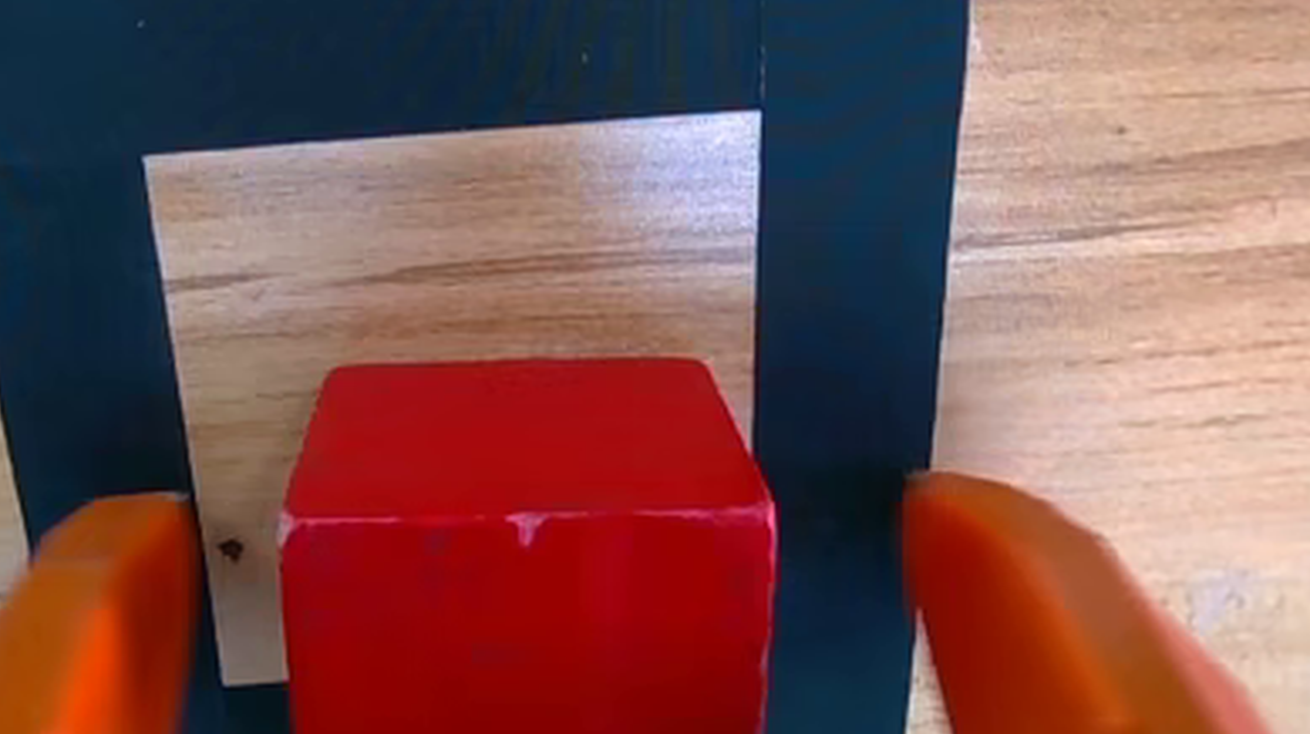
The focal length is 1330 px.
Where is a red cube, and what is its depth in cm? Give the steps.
Pixel: (527, 604)
Opposite edges: (285, 629), (770, 612)
Size in pixels = √((770 - 285)² + (629 - 612)²) = 485 px
Actual size ≈ 4.0 cm
Depth = focal length × actual size / size in pixels = 1330 × 4.0 / 485 = 11.0 cm
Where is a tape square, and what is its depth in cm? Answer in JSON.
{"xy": [442, 15], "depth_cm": 12.9}
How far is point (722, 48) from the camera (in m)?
0.130
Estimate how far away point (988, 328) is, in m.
0.141
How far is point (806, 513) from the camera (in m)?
0.149
